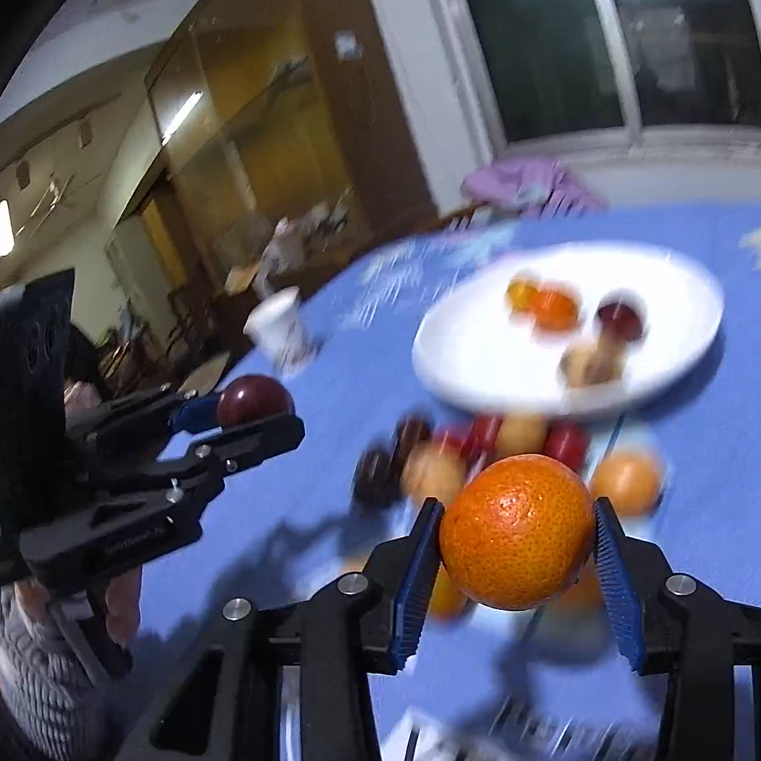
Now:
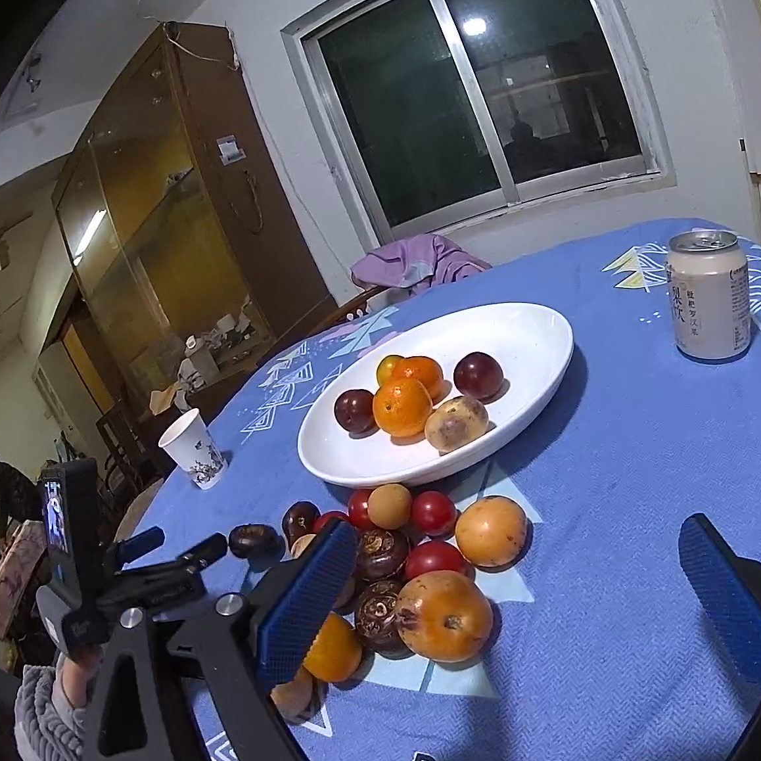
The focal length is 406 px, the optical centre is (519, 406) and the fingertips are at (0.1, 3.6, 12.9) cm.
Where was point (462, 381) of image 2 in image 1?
[604, 320]
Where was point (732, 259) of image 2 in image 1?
out of view
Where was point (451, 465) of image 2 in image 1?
[588, 409]
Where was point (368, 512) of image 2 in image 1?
[498, 440]
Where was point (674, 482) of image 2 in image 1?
out of view
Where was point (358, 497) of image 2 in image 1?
[485, 422]
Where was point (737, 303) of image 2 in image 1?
out of view
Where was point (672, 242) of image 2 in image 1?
out of view
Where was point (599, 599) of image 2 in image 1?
[717, 572]
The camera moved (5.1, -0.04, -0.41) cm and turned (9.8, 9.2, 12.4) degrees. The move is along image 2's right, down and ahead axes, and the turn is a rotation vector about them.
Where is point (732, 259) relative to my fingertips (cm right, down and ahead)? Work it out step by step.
In image 1: out of view, so can't triangulate
Depth ≈ 24.0 cm
Right of the camera ≈ 14.8 cm
Down from the camera ≈ -10.2 cm
Offset = (right, down, depth) - fingertips = (14.8, -10.2, 24.0) - (0.1, 3.6, 12.9) = (14.7, -13.8, 11.1) cm
Between the fingers? no
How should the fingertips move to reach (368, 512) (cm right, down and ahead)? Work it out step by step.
In image 1: (498, 440)
Lens distortion: too large to triangulate
Depth ≈ 22.7 cm
Right of the camera ≈ -9.1 cm
Down from the camera ≈ 6.4 cm
Offset = (right, down, depth) - fingertips = (-9.1, 6.4, 22.7) - (0.1, 3.6, 12.9) = (-9.2, 2.8, 9.8) cm
Between the fingers? no
